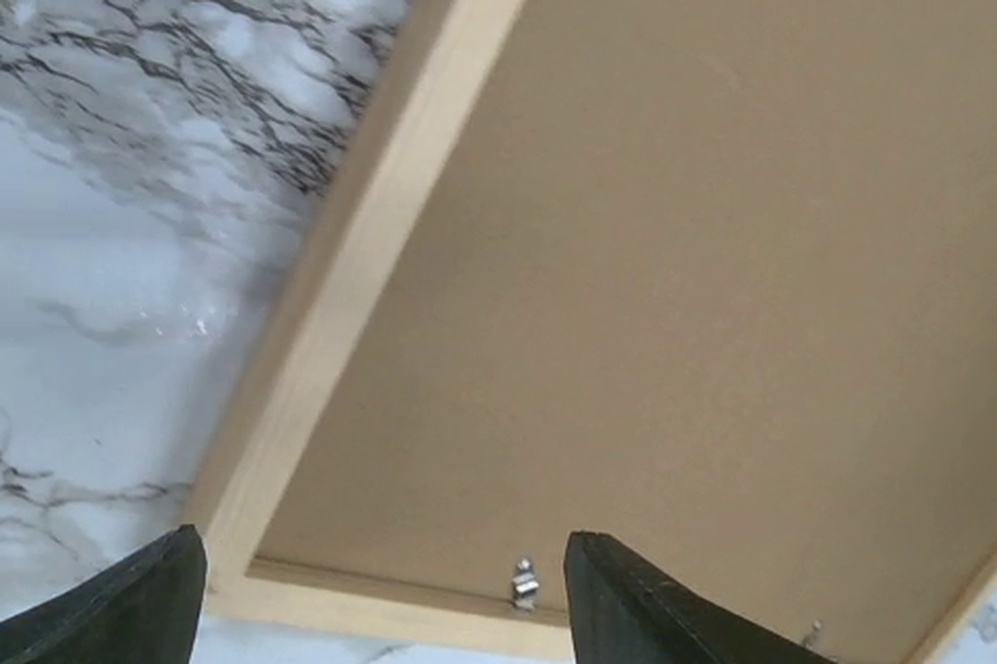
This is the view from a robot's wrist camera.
The remaining forward travel before the fingers are even with the small metal clip near (527,584) is 0.064 m.
In this image, the small metal clip near (527,584) sits on the gripper's right.
